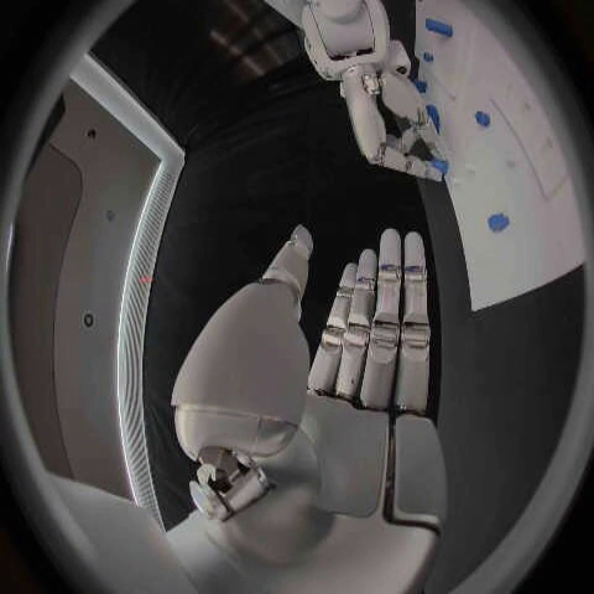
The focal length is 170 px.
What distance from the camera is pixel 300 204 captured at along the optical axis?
2.610ft

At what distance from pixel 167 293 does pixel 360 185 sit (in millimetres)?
1276

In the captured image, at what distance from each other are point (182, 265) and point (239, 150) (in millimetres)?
809

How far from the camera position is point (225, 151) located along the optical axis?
1.103m

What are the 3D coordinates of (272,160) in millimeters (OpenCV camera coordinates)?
(-176, -703, 928)

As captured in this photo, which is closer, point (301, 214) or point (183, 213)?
point (301, 214)

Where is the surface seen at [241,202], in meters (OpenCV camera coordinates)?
(-0.351, -0.458, 0.909)

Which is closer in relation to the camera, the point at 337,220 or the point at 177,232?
the point at 337,220

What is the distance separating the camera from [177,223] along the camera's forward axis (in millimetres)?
1053

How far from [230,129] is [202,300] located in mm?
1326

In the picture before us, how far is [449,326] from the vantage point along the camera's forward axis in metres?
0.237

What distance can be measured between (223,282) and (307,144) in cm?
83.8

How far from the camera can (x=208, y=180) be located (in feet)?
3.499

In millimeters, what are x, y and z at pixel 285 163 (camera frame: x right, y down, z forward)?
(-92, -648, 891)

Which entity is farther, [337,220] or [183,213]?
[183,213]

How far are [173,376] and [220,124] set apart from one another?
1789mm

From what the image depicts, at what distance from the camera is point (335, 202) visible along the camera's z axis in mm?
742

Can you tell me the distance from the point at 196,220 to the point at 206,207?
0.337 ft

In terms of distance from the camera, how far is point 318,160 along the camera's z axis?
2.727ft

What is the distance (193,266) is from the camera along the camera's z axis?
898 millimetres

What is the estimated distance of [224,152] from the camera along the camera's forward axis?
1103 millimetres
